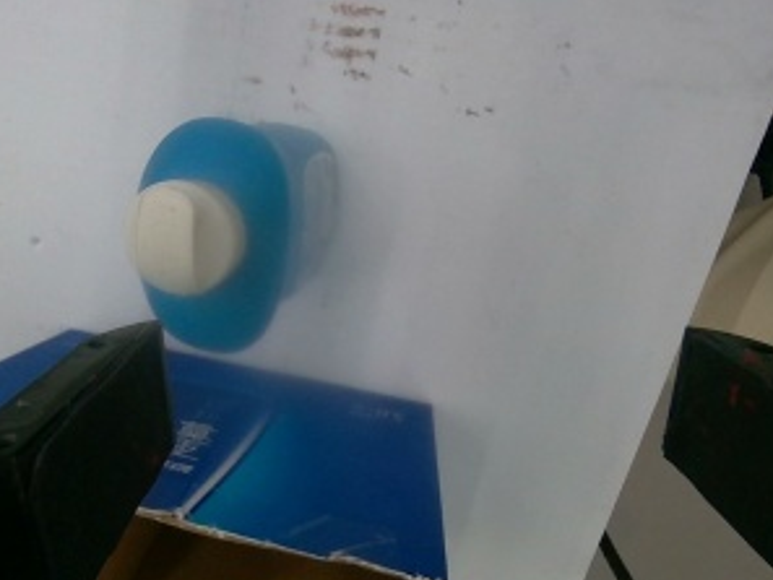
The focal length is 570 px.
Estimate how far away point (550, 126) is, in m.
0.33
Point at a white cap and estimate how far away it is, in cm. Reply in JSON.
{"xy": [186, 230], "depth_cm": 15.4}
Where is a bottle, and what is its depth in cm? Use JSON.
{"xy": [235, 206], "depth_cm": 17.0}
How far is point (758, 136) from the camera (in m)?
0.32
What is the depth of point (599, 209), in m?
0.34
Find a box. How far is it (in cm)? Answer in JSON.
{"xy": [284, 529], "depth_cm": 22.6}
